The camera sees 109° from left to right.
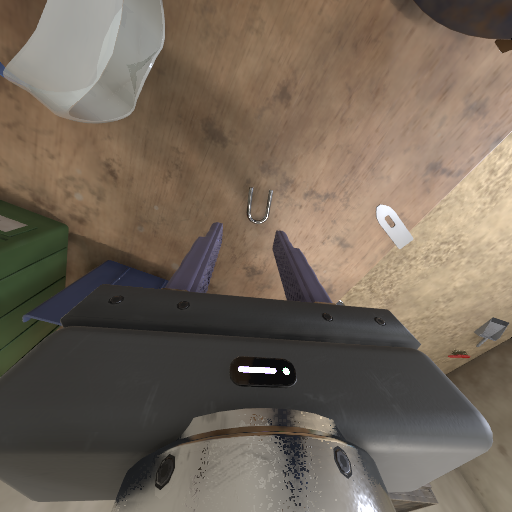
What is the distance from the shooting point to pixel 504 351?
188.5 centimetres

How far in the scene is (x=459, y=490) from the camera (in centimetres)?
162.8

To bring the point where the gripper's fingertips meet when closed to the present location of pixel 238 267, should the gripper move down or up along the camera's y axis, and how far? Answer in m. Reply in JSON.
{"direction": "down", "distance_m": 0.042}

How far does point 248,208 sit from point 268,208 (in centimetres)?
2.9

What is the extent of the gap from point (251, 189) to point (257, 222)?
0.048 m

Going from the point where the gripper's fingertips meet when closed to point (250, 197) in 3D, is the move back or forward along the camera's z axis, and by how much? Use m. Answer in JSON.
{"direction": "forward", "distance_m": 0.048}

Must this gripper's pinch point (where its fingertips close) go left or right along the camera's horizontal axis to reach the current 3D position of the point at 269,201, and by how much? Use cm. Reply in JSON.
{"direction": "right", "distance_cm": 2.8}

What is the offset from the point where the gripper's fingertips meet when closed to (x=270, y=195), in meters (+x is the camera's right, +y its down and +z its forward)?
(0.029, -0.063, 0.048)

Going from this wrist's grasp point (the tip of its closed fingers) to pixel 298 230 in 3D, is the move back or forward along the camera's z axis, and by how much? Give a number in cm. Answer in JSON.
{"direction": "forward", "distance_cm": 8.0}

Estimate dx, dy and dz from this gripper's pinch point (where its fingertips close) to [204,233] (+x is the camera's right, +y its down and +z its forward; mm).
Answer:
(-72, -13, 76)

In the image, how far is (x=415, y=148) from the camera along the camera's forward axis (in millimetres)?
240

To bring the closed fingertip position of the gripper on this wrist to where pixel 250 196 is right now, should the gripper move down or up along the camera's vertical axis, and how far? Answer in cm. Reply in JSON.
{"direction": "up", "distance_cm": 6.1}

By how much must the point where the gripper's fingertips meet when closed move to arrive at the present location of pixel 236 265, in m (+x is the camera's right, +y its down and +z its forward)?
(-0.025, 0.038, 0.106)

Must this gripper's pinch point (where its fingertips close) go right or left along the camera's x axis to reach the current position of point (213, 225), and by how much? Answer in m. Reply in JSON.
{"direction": "left", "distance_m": 0.035}

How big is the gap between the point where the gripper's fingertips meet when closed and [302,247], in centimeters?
12.8

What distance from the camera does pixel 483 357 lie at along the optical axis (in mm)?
1986

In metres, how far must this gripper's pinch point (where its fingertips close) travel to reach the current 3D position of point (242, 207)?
0.078

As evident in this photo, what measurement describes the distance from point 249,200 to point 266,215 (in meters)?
0.033

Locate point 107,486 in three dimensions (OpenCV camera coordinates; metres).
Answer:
(-0.039, 0.060, 0.048)

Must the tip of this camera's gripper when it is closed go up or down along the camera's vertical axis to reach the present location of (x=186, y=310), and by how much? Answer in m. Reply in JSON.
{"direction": "down", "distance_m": 0.042}
